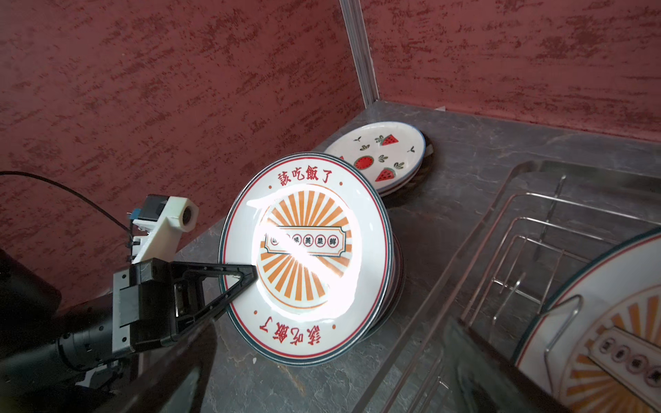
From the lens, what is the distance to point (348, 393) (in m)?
0.243

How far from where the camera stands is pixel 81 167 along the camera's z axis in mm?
430

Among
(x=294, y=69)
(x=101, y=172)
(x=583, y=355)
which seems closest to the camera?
(x=583, y=355)

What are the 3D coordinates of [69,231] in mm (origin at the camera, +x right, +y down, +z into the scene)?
(-503, 56, 453)

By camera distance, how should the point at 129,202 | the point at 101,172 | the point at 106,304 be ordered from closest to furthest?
the point at 106,304, the point at 101,172, the point at 129,202

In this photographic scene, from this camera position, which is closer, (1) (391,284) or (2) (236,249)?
(1) (391,284)

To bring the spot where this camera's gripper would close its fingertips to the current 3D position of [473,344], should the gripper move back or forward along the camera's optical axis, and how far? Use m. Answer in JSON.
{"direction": "back", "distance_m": 0.017}

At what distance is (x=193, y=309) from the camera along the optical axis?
0.222 meters

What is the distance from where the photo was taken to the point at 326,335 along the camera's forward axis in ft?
0.650

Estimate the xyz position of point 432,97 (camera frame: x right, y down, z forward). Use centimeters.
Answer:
(25.7, -23.4, 56.3)

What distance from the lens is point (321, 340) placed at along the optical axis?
19.8 centimetres

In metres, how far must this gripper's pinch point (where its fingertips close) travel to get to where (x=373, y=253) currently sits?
0.114

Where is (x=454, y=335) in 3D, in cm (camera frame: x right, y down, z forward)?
(4.7, 4.6, 8.5)

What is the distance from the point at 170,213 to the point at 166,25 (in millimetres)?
372

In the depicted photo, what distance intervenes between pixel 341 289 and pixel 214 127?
1.550 ft

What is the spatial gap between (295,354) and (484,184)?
1.121ft

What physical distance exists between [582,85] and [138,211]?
61.8cm

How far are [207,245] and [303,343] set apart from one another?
0.386 m

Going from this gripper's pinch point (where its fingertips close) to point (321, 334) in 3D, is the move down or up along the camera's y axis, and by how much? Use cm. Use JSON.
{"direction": "down", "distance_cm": 5.8}

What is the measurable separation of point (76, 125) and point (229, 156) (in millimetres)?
258

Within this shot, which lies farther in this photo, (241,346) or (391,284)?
(241,346)

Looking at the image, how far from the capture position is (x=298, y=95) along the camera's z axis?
0.603 metres

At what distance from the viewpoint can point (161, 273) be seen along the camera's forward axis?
21.0 centimetres

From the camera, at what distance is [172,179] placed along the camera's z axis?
0.516 m

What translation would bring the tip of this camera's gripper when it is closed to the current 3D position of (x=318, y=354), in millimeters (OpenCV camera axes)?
(-5, 69, 98)

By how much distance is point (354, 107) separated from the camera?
0.715 m

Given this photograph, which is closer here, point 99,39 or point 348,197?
point 348,197
